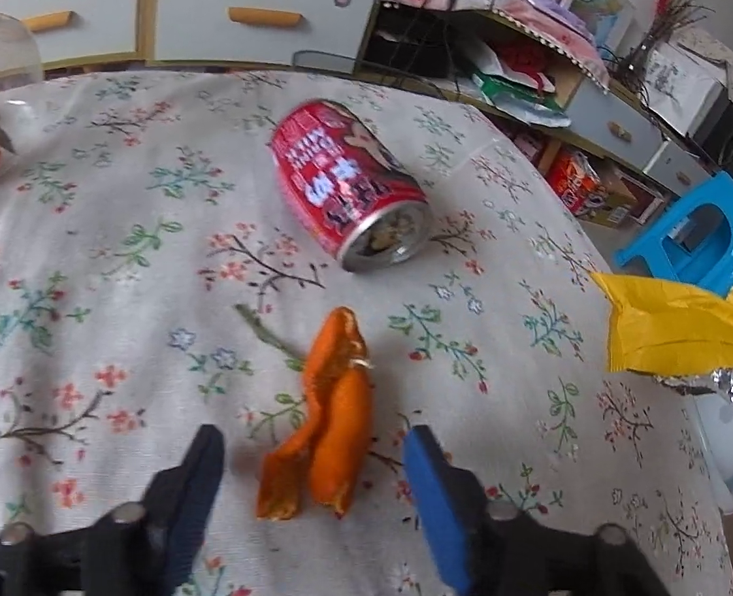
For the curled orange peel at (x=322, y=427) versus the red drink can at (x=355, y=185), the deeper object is the red drink can.
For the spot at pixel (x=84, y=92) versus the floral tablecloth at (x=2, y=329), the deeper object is the spot at pixel (x=84, y=92).
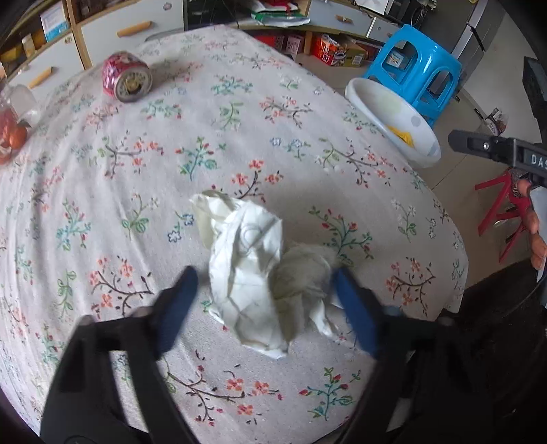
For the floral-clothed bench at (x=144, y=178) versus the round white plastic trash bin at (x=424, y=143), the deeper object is the round white plastic trash bin.
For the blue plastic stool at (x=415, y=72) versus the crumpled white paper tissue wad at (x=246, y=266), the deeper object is the blue plastic stool.
